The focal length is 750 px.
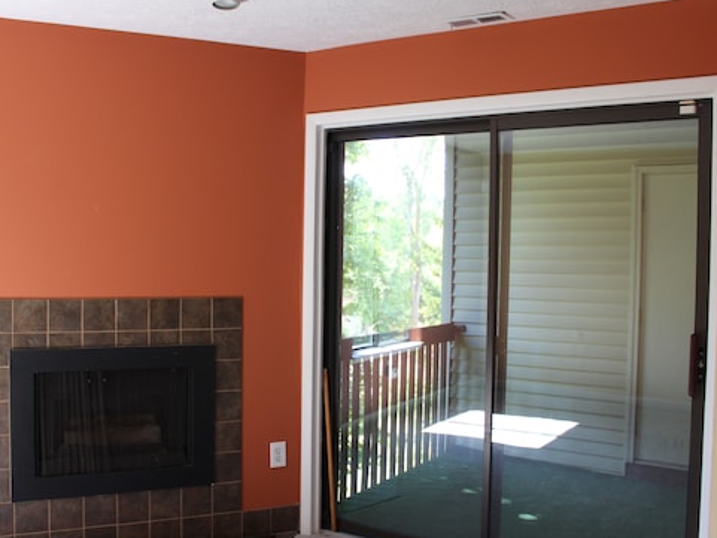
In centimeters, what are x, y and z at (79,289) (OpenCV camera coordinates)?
(-126, 9, 335)

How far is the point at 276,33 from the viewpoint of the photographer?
133 inches

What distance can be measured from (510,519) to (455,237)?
4.20 feet

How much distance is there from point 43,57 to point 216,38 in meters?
0.77

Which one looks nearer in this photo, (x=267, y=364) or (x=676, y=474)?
(x=676, y=474)

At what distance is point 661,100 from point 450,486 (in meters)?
1.91

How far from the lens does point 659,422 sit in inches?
119

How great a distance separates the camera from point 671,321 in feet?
9.87

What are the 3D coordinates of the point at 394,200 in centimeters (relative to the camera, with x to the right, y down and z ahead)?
(17, -33, 366)

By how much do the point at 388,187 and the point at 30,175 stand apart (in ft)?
5.38

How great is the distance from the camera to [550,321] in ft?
10.6

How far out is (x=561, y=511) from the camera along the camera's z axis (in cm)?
325

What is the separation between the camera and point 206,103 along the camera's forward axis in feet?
11.7

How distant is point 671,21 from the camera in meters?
2.90

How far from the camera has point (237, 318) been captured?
3.64 m

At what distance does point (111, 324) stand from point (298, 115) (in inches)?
53.5

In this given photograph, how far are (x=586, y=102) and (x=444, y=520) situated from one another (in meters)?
1.98

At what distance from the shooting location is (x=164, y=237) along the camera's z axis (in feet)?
11.5

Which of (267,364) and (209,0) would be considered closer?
(209,0)

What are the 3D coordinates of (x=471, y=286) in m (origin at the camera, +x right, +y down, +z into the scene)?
(0.51, 0.08, 3.41)
